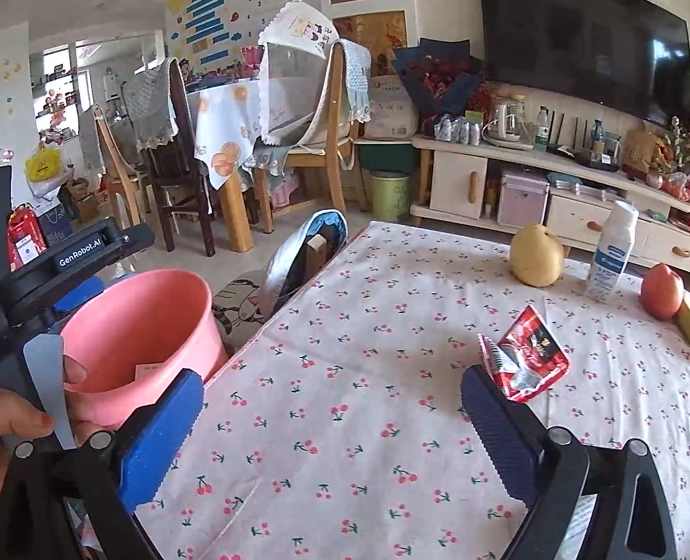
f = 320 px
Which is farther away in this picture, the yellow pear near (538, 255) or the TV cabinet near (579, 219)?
The TV cabinet.
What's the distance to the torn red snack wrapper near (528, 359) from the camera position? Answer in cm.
26.4cm.
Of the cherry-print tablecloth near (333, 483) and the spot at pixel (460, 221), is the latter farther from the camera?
Yes.
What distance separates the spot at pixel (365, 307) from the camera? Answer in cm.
36.5cm.
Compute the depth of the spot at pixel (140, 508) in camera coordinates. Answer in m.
0.161m.
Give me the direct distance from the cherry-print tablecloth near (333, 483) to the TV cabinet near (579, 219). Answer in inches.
56.6in.
